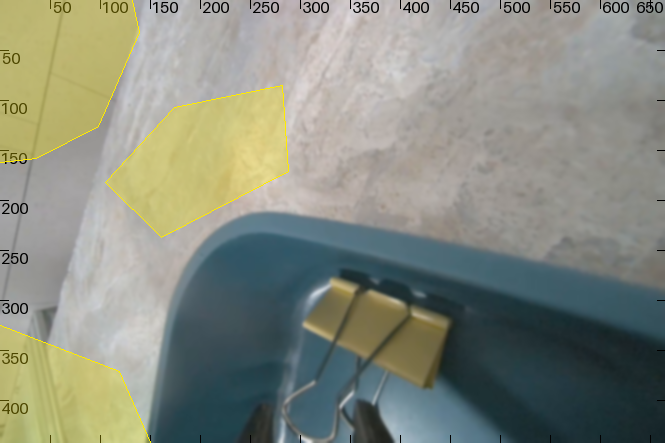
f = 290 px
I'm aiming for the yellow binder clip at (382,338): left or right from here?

Easy: right.

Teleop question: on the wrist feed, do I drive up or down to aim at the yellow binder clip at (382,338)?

Up.

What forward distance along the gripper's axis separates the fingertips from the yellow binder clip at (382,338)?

About 0.022 m.

